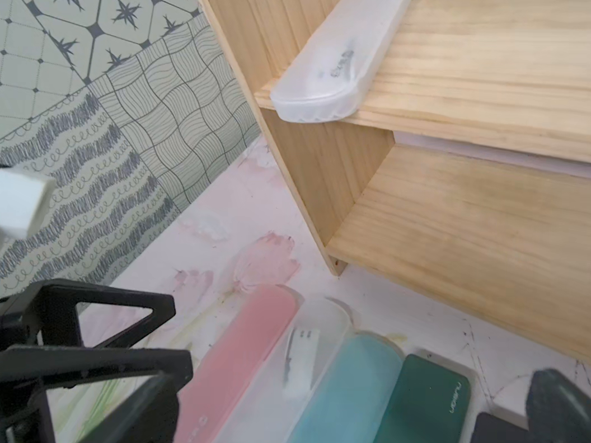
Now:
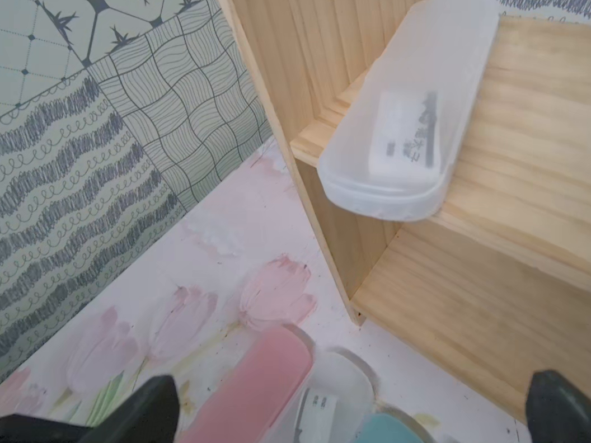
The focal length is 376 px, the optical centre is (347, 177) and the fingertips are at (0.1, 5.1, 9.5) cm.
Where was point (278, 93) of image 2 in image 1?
[240, 54]
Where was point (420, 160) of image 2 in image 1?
[341, 75]
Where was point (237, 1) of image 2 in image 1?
out of view
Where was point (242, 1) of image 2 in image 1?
out of view
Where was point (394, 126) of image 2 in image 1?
[324, 61]
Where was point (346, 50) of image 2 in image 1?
[294, 26]
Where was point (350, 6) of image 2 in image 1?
out of view
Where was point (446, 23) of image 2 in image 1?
out of view
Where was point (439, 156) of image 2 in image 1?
[353, 72]
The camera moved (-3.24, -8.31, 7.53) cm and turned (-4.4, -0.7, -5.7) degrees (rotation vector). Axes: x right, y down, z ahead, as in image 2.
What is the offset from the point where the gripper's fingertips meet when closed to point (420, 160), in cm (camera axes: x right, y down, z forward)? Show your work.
In image 1: (341, 75)
Lens distortion: small, but non-square pixels can throw off triangulation
Depth: about 20.0 cm
Right of the camera = (x - centre x) * depth / focal length = (420 - 347) * 20.0 / 376 = 3.9 cm
Down from the camera = (y - centre y) * depth / focal length = (160 - 177) * 20.0 / 376 = -0.9 cm
From the fingertips = (right, down, depth) - fingertips = (3.9, -0.9, 20.0) - (0.1, 5.1, 9.5) = (3.8, -6.0, 10.5) cm
Is that point where the fingertips would close? no
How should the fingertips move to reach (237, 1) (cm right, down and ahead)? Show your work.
In image 1: out of view, so can't triangulate
Depth: about 20.1 cm
Right of the camera: about -5.9 cm
Down from the camera: about -8.8 cm
From the fingertips = (right, down, depth) - fingertips = (-5.9, -8.8, 20.1) - (0.1, 5.1, 9.5) = (-6.0, -13.9, 10.6) cm
Is that point where the fingertips would close? no
